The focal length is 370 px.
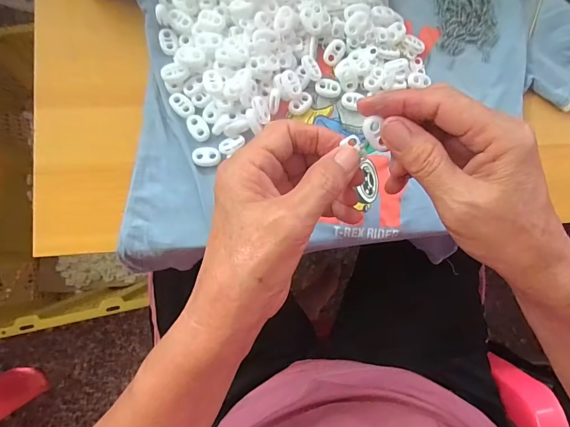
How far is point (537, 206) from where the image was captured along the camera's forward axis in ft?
0.594

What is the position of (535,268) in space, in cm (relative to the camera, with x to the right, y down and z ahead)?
(13.6, 3.0, 18.8)

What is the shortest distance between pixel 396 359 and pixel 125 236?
12.76 inches

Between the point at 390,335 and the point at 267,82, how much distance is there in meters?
0.325

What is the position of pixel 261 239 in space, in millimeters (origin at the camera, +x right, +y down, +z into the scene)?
(-11, 13, 188)

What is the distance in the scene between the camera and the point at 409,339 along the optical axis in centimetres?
43.0

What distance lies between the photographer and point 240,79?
0.304 m

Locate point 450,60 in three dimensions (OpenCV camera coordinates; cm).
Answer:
(15.2, -14.1, 32.7)

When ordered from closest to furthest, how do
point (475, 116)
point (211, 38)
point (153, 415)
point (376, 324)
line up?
point (475, 116) → point (153, 415) → point (211, 38) → point (376, 324)

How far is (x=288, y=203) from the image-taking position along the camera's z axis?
0.190 meters

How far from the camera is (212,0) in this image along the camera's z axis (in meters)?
0.312

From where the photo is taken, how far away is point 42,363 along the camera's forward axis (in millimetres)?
796

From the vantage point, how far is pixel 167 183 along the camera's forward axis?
31.3 centimetres

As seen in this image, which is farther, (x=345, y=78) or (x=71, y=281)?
(x=71, y=281)

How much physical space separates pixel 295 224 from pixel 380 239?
14.7 centimetres

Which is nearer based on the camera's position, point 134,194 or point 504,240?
point 504,240

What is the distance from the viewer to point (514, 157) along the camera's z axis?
0.178 meters

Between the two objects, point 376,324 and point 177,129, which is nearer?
point 177,129

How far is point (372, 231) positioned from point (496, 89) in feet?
0.582

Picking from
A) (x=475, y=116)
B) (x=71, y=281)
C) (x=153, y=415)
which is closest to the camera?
(x=475, y=116)

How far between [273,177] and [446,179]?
0.097 meters

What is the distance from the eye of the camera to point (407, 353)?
0.423 meters

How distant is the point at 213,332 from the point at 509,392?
367 millimetres
